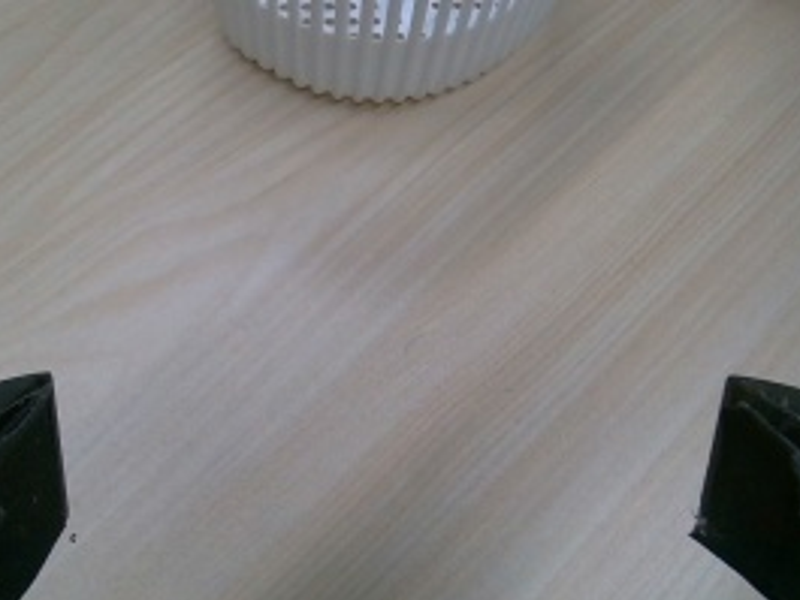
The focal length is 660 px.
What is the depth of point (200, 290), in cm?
20.2
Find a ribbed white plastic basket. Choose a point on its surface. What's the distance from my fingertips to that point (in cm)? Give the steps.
Where the fingertips would meet: at (379, 405), depth: about 11.4 cm
Ribbed white plastic basket: at (357, 49), depth: about 20.8 cm
Ahead = object depth - fingertip depth = 20.8 - 11.4 = 9.4 cm
Right of the fingertips: about 0.1 cm
Down from the fingertips: about -10.7 cm
Straight-line distance = sqrt(ahead^2 + right^2 + down^2) = sqrt(9.4^2 + 0.1^2 + (-10.7)^2) = 14.2 cm
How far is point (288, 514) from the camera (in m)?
0.175
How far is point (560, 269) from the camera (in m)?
0.209
